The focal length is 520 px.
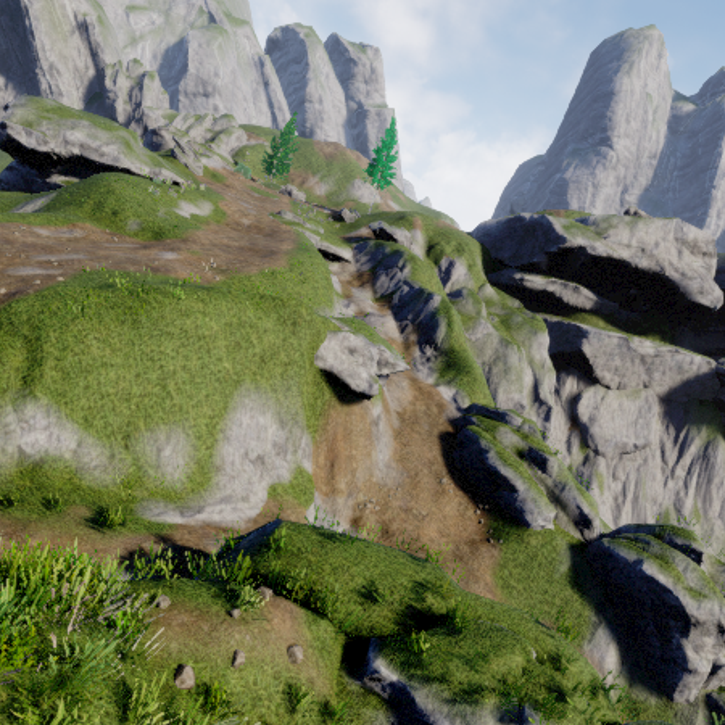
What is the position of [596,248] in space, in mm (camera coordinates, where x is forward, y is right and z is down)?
(54790, 24341, -11521)

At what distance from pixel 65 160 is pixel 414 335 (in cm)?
2970

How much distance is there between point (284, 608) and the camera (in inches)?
371

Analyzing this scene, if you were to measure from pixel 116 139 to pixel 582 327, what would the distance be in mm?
45600

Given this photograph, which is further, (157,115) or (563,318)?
(157,115)

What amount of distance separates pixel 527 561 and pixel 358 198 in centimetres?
6499

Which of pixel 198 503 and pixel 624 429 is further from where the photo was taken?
pixel 624 429

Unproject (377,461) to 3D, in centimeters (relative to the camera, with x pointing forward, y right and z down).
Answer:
(2399, 73, 475)

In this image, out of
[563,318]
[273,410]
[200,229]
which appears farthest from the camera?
[563,318]

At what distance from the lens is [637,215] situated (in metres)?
61.0

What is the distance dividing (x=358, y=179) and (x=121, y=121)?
38007 mm

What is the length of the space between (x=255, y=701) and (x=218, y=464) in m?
11.3

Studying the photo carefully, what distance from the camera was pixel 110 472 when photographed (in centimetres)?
1621

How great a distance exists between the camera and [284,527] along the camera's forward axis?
11.1 meters

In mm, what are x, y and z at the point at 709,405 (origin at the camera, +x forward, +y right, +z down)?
(56385, 38306, 4886)

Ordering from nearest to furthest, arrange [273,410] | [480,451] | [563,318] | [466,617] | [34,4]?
[466,617] → [273,410] → [480,451] → [563,318] → [34,4]

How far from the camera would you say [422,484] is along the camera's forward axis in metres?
24.6

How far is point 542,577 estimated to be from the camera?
21.6 metres

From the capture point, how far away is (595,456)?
173ft

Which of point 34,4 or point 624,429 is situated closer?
point 624,429

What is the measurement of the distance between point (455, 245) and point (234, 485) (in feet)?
148

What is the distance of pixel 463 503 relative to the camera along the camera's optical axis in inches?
964

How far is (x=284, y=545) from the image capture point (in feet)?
37.6
